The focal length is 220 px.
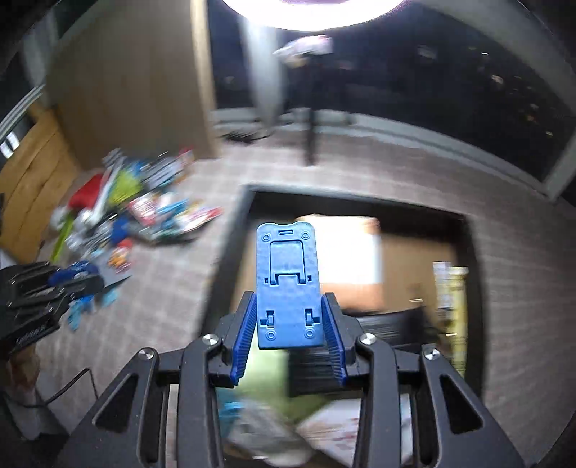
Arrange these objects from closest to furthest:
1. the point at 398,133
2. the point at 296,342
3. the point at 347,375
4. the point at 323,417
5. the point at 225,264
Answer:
the point at 347,375
the point at 296,342
the point at 323,417
the point at 225,264
the point at 398,133

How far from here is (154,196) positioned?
32.8 cm

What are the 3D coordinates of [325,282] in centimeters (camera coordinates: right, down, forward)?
(3.4, 4.1, 20.8)

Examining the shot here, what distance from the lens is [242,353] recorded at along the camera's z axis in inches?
3.14

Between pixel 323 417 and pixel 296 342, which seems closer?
pixel 296 342

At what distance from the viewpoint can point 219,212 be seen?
32.1cm

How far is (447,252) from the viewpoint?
0.262 metres

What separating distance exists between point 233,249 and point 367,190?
0.726ft

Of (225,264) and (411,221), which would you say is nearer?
(225,264)

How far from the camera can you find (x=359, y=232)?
23.3cm

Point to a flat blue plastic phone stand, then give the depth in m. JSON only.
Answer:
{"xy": [287, 284], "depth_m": 0.127}

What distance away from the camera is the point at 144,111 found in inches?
12.22

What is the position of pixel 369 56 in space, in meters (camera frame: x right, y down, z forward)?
(0.148, -0.339, 0.288)

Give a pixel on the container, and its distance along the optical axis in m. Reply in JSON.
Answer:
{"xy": [230, 252], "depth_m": 0.237}

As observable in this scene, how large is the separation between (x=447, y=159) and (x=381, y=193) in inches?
8.78

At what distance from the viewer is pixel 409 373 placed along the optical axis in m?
0.061

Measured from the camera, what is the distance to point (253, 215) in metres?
0.294

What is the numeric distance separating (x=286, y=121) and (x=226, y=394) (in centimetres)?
48.1

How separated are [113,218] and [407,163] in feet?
1.824
